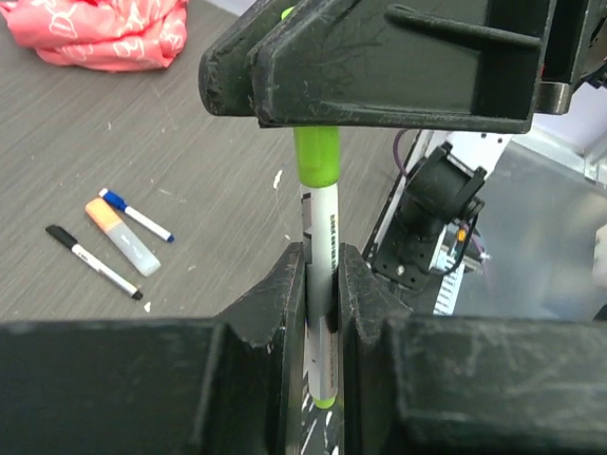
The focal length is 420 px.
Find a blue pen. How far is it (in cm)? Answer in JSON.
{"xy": [111, 198], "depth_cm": 50.5}
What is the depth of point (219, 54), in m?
0.083
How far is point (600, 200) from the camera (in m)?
0.689
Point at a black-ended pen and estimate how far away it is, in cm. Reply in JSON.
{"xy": [57, 232], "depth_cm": 47.3}
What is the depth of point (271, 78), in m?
0.073
